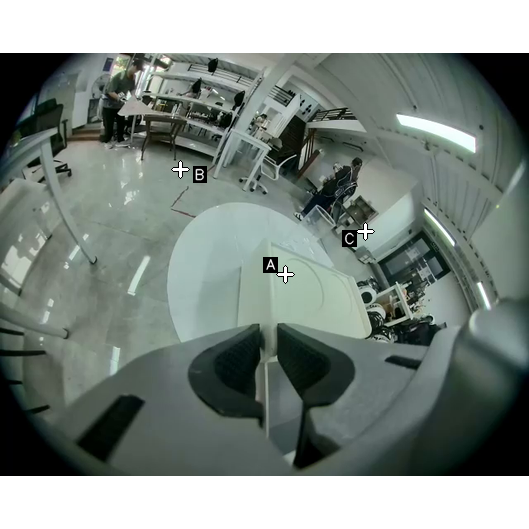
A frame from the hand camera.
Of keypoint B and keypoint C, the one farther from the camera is keypoint C.
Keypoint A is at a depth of 0.144 m.
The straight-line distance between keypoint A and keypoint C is 4.055 m.
